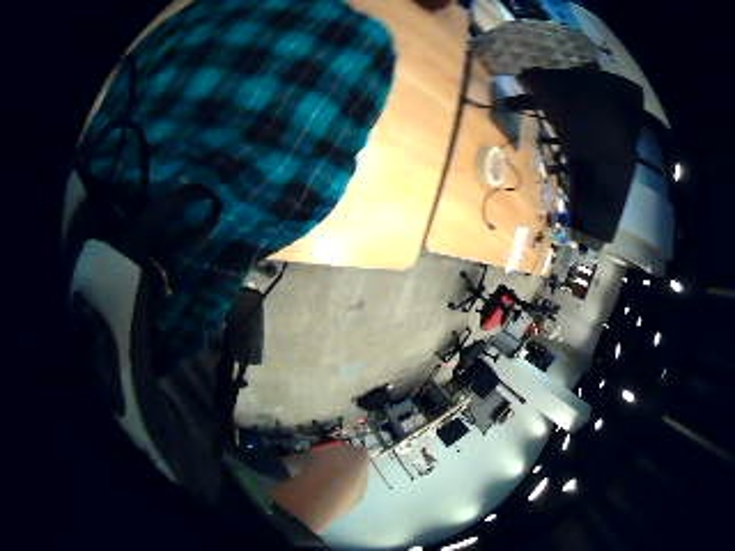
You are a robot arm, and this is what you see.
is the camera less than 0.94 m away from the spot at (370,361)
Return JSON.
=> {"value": false}
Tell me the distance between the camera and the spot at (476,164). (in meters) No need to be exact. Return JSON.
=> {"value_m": 0.4}
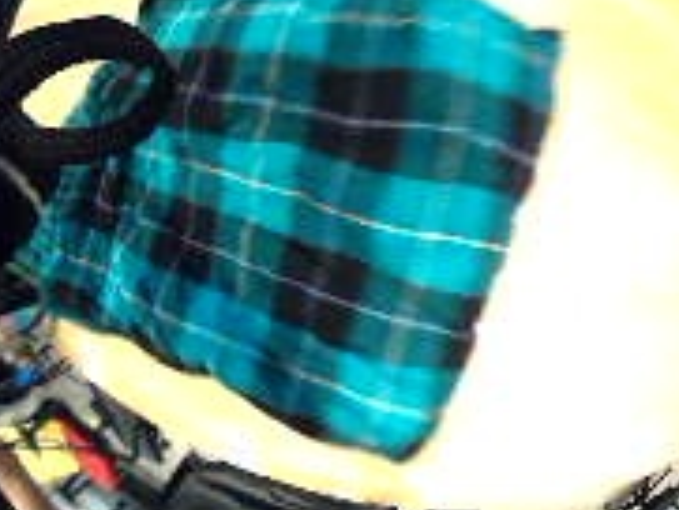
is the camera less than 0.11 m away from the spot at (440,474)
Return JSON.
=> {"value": false}
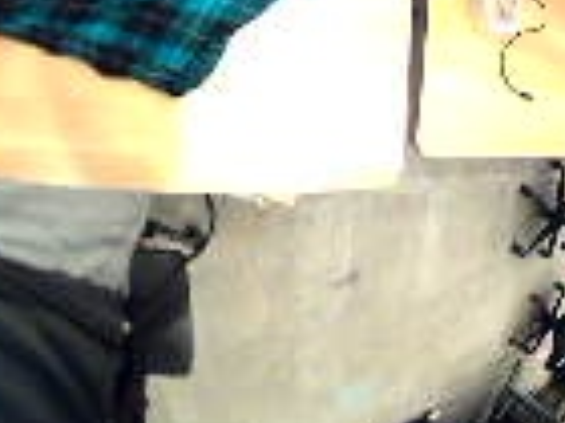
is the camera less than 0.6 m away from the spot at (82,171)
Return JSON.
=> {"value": true}
